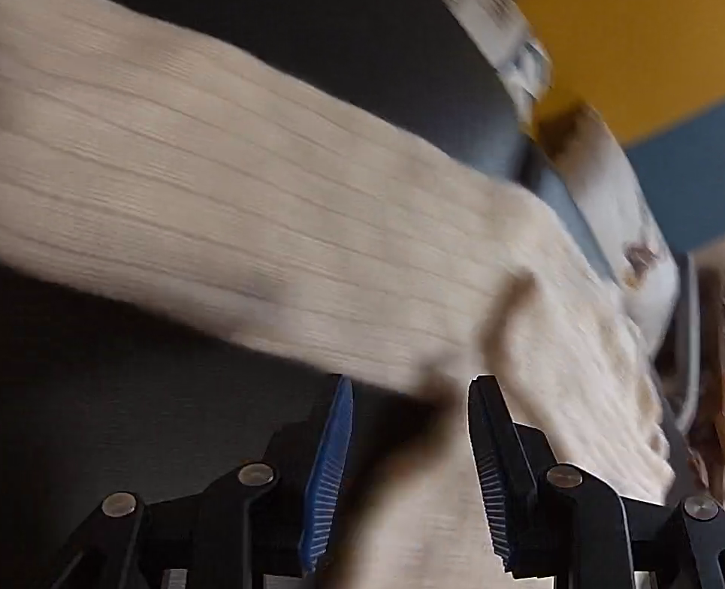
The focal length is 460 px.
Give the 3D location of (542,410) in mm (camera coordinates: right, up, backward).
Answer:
(113, -76, -274)

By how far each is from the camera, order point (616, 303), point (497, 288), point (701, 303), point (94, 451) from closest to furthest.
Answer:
point (94, 451) < point (497, 288) < point (616, 303) < point (701, 303)

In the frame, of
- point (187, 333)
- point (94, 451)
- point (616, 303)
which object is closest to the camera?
point (94, 451)

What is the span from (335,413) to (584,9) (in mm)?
894

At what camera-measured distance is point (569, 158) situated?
76.8cm

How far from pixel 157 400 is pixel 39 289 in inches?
2.27

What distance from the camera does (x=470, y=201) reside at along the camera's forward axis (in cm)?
27.3

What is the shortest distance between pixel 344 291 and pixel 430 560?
142 millimetres

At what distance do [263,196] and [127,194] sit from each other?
5.9cm

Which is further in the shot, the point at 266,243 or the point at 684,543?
the point at 266,243

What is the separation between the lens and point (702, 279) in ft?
4.200

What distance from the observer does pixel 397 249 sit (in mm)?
236

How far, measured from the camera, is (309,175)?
0.209m

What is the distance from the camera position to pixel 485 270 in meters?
0.270

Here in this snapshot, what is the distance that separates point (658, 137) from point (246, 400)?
0.975m

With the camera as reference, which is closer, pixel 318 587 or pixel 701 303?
pixel 318 587

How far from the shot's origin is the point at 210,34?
196 mm

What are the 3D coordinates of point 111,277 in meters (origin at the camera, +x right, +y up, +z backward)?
(-0.091, 0.005, -0.149)

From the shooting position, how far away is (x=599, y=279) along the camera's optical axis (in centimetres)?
37.4

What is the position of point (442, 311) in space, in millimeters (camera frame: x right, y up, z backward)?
(42, -9, -244)

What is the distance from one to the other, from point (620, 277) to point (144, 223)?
848 millimetres

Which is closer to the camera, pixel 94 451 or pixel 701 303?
pixel 94 451

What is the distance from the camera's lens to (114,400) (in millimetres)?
143
